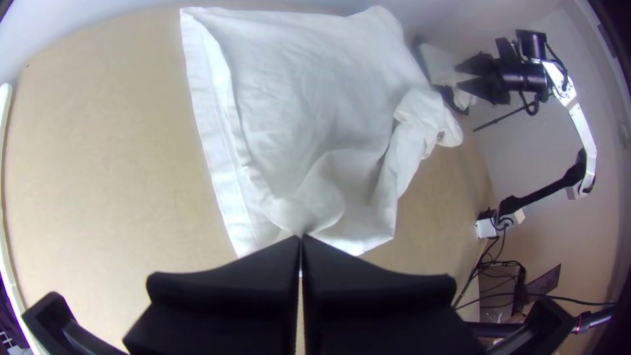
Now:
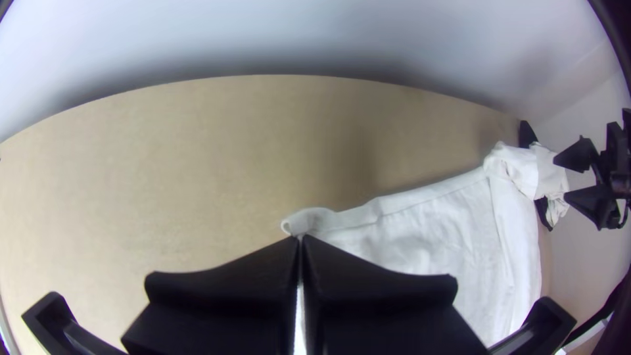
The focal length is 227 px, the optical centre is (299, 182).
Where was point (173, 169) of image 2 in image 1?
[169, 30]
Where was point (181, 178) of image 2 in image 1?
[173, 32]
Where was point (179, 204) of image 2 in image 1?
[172, 39]
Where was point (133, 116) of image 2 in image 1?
[146, 17]
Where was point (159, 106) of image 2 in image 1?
[160, 13]
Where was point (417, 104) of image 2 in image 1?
[298, 11]
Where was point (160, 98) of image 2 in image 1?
[160, 10]
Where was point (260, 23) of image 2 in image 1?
out of view
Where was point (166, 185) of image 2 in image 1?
[166, 35]
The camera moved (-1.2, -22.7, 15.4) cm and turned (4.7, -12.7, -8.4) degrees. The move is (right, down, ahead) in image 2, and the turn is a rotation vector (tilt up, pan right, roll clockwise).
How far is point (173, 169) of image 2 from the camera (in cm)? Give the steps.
In image 1: (169, 30)
Lens distortion: too large to triangulate
Depth ≈ 15.1 cm
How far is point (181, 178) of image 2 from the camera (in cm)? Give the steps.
In image 1: (173, 32)
Lens distortion: too large to triangulate
Depth ≈ 15.1 cm
